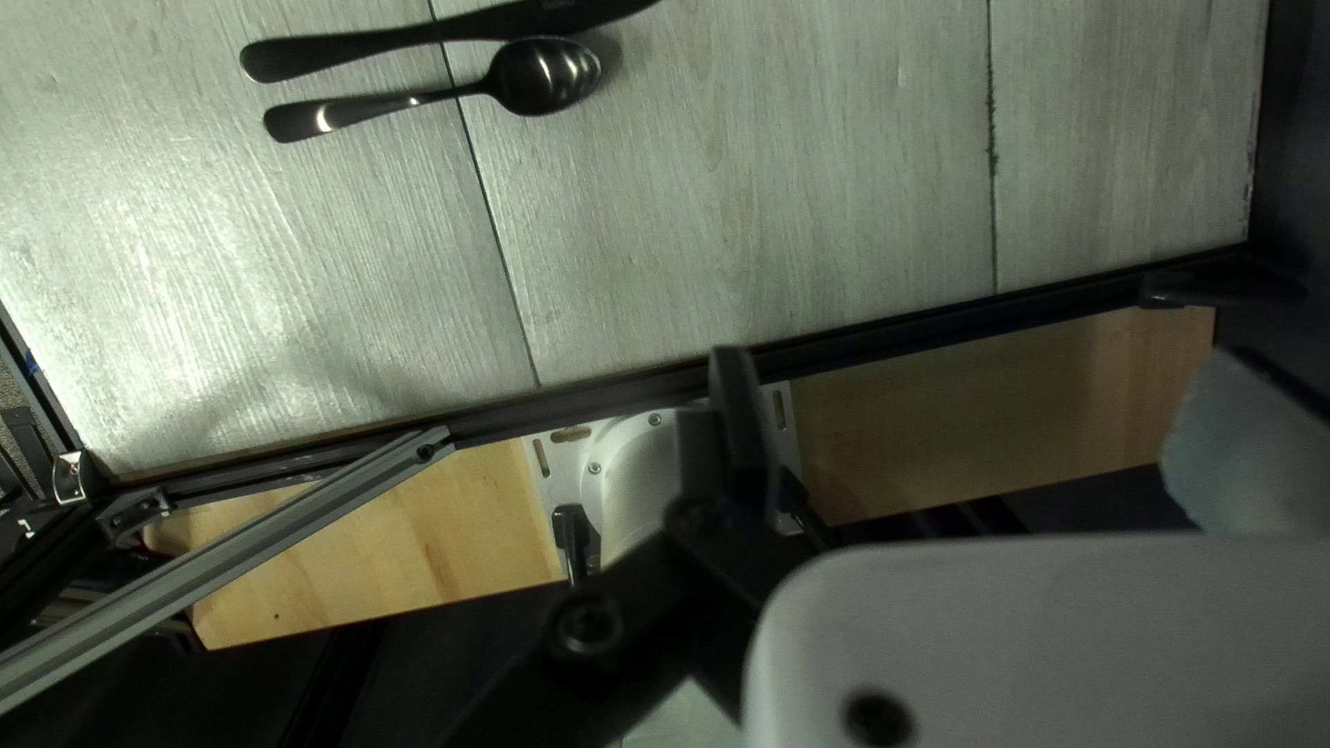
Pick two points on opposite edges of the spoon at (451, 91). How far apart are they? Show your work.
Physical span ≈ 19.6 cm
Edge pixels: (265, 125), (600, 64)
Apparent span = √((600 − 265)² + (125 − 64)²) = 341 px
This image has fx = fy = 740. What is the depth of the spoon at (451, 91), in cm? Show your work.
Depth = focal length × physical span ÷ apparent span = 740 × 19.6 ÷ 341 = 42.5 cm
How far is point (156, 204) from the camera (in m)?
0.44
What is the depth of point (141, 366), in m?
0.48
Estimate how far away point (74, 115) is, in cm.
42.2
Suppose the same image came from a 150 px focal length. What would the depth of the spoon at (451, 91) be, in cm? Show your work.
Depth = focal length × physical span ÷ apparent span = 150 × 19.6 ÷ 341 = 8.6 cm
